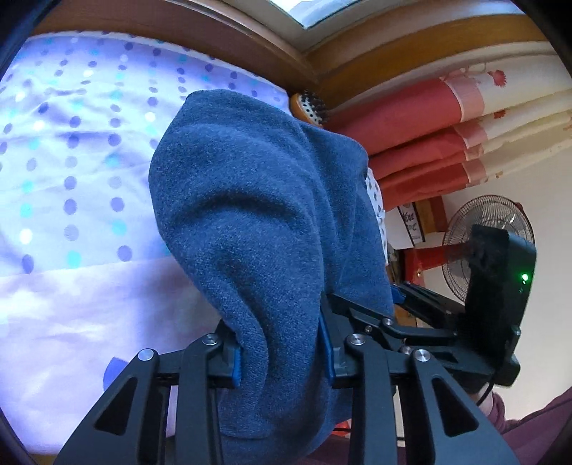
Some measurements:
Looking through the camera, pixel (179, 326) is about 13.8cm away.
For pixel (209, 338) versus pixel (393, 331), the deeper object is pixel (393, 331).
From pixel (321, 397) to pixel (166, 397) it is 7.1cm.
